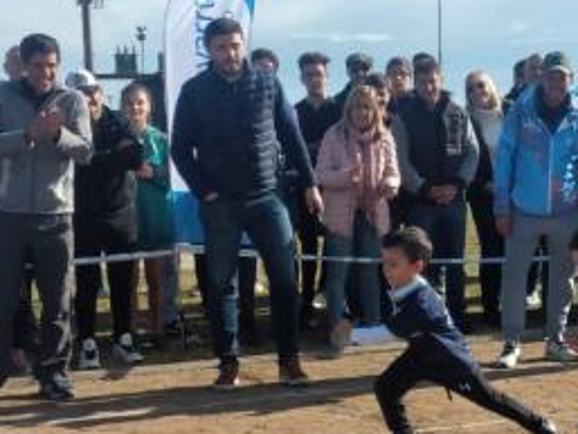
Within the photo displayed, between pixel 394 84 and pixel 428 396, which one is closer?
pixel 428 396

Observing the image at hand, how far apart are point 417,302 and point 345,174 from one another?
401cm

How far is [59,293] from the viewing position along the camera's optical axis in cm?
1005

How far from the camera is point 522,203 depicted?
36.1 feet

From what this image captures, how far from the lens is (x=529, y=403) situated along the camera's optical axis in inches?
378

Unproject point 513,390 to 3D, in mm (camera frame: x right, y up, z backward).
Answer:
(1512, -1167, -10109)

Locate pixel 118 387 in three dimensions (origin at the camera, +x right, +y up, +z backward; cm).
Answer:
(-118, -119, -1070)

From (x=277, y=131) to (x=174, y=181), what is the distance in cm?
257

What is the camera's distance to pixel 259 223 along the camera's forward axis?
1035cm

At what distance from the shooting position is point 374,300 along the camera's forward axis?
1270 centimetres

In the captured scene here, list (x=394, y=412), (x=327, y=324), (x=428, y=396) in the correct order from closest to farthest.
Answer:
(x=394, y=412), (x=428, y=396), (x=327, y=324)

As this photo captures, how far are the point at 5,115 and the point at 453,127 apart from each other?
4.05m

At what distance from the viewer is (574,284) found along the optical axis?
11.9 m

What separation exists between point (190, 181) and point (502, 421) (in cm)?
274

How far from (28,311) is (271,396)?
2.70 m

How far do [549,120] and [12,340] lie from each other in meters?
4.22

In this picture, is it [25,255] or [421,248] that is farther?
[25,255]

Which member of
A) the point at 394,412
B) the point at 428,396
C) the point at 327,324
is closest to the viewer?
the point at 394,412

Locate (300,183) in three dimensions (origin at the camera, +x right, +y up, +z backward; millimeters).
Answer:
(86, 242, -11036)

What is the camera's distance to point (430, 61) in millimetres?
12838

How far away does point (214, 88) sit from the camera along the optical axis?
33.9ft

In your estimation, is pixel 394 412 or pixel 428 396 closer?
pixel 394 412

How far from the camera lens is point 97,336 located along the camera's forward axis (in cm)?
1346
